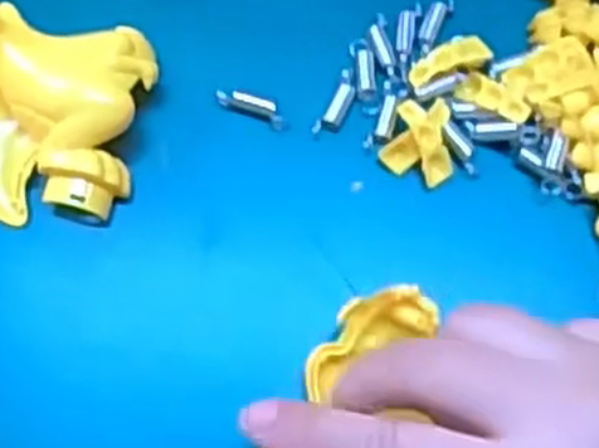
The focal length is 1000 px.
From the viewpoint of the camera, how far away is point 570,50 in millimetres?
347

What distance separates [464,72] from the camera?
1.153 feet

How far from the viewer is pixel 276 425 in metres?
0.278

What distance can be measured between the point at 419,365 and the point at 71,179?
130mm

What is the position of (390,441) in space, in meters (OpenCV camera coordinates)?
(0.023, 0.054, 0.261)

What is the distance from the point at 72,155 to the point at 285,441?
0.118m

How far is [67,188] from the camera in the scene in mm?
331

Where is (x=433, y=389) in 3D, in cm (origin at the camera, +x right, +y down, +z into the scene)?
(3.5, 4.3, 27.3)

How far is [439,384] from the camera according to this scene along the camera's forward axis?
273 mm

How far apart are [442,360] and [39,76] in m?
0.162

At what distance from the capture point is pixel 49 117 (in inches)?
12.99

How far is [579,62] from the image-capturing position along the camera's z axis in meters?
0.347

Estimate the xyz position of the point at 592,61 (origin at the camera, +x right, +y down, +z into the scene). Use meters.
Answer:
(0.102, -0.057, 0.351)

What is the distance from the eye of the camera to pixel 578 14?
35.8 cm

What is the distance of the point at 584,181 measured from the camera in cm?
34.0
